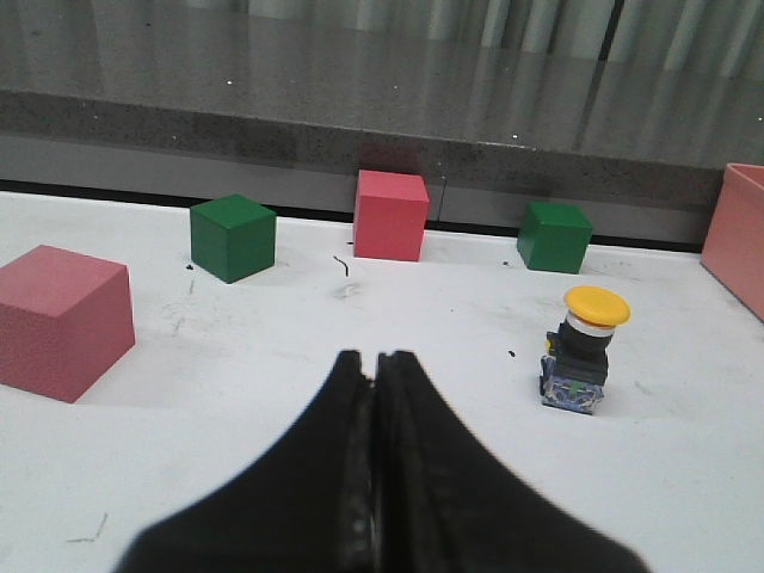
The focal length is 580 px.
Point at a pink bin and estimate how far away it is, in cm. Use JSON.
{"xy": [733, 250], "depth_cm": 53.9}
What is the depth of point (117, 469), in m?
0.295
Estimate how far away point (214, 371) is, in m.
0.366
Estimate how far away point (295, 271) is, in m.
0.484
